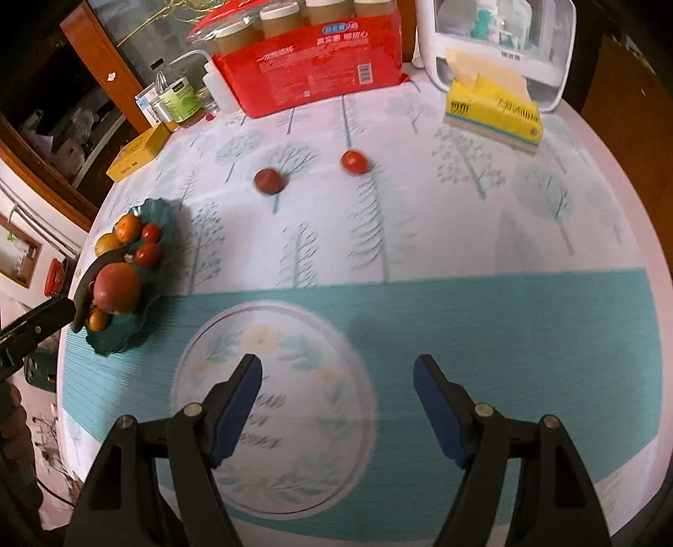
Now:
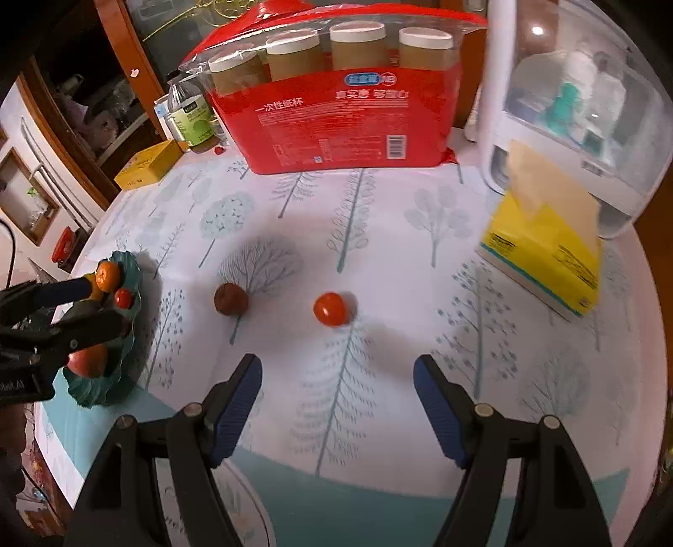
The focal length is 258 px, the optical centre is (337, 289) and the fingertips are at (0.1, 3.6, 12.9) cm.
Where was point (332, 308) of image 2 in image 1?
[356, 158]
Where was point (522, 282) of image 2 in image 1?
[484, 133]
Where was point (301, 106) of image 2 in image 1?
[292, 52]
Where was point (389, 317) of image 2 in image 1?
[399, 163]
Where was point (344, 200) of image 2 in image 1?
[336, 113]
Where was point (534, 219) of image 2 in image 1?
[475, 86]
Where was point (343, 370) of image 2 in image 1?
[378, 197]
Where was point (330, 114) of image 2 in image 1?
[314, 56]
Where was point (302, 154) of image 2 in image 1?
[294, 90]
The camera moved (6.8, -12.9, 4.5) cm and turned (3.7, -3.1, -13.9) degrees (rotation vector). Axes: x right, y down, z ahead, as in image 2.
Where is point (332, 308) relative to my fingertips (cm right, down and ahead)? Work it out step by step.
In image 1: (356, 158)
Lens distortion: too large to triangulate
Depth by eye ≈ 20.6 cm
Right of the camera = (x − centre x) × depth / focal length = (332 − 337) × 20.6 / 258 = -0.4 cm
Down from the camera = (y − centre y) × depth / focal length = (308 − 289) × 20.6 / 258 = 1.5 cm
From the fingertips = (right, down, depth) − fingertips = (-0.4, 1.5, 20.6) − (0.1, 3.6, 12.9) = (-0.5, -2.1, 7.7) cm
Between the fingers? no
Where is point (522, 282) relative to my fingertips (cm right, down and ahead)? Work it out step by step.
In image 1: (484, 133)
Lens distortion: too large to triangulate
Depth by eye ≈ 20.5 cm
Right of the camera ≈ 18.1 cm
Down from the camera ≈ -0.7 cm
From the fingertips = (right, down, depth) − fingertips = (18.1, -0.7, 20.5) − (0.1, 3.6, 12.9) = (18.0, -4.3, 7.6) cm
Between the fingers? no
